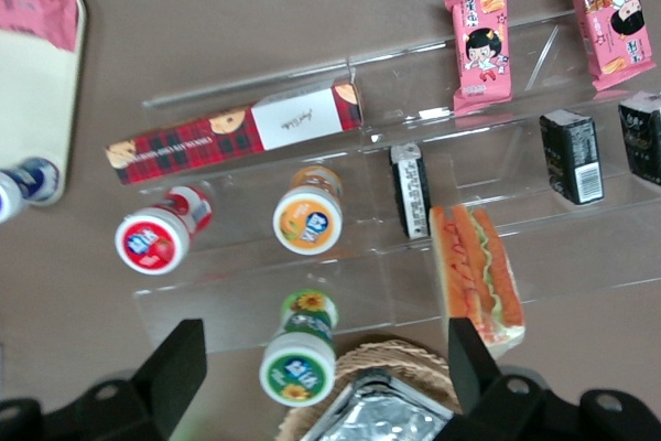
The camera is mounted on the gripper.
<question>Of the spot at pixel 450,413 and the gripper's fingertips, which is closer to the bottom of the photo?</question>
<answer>The spot at pixel 450,413 is closer to the bottom edge than the gripper's fingertips.</answer>
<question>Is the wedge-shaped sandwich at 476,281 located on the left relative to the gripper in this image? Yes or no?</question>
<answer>No</answer>
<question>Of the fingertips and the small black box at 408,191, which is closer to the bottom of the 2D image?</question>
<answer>The fingertips are closer to the bottom edge than the small black box at 408,191.</answer>
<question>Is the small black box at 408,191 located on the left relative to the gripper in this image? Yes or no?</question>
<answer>No</answer>
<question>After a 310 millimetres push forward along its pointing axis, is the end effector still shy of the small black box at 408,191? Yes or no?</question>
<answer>No</answer>
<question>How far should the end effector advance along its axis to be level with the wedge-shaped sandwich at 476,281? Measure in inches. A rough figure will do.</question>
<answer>Looks like 5 inches.</answer>
